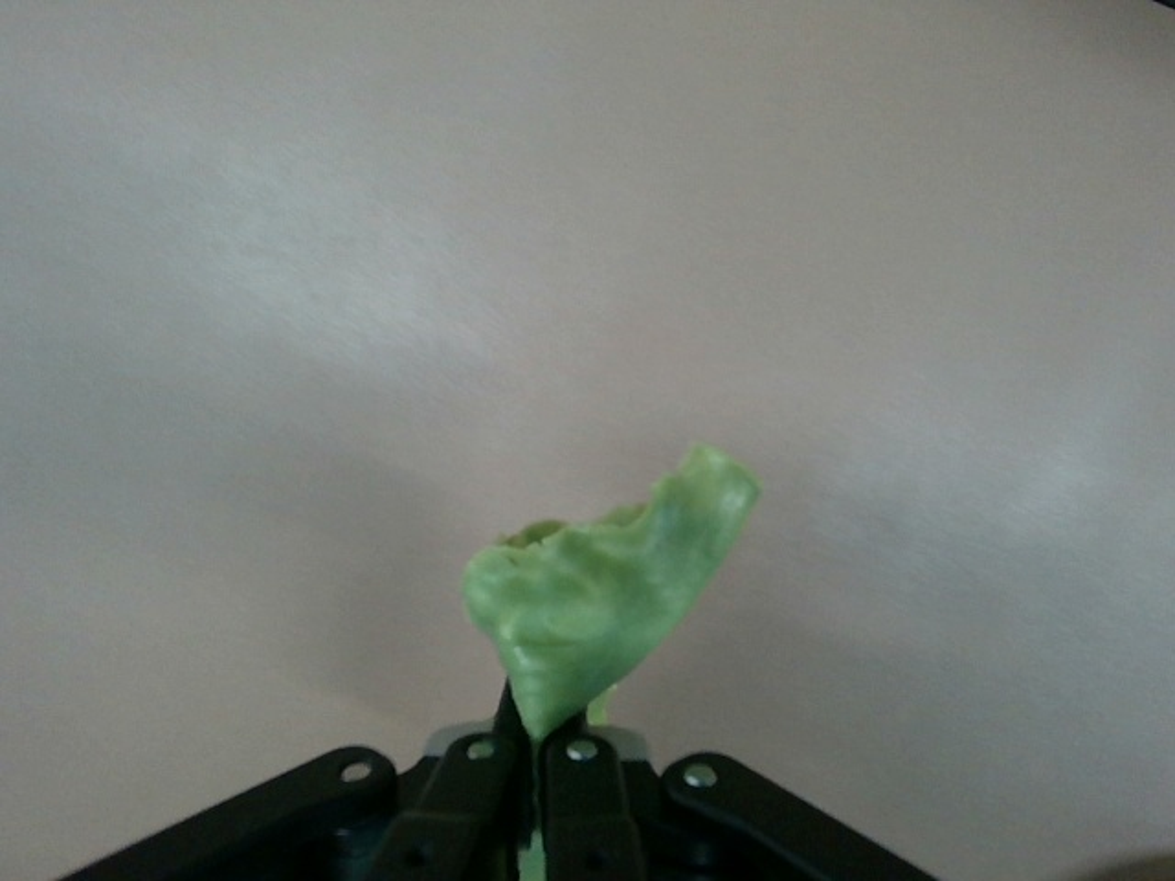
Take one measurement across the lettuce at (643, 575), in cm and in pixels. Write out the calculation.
True span ≈ 5.8 cm
Edge pixels: (498, 652), (742, 524)
Span in pixels = √((742 − 498)² + (652 − 524)²) = 276 px
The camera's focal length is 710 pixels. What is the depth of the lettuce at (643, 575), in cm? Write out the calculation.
Distance = focal length × true span / span in pixels = 710 × 5.8 / 276 = 14.9 cm
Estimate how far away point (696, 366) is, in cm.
27.5
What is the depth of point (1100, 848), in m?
0.293
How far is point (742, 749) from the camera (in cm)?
29.1
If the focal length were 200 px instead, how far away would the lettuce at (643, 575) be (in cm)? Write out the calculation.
Distance = focal length × true span / span in pixels = 200 × 5.8 / 276 = 4.2 cm
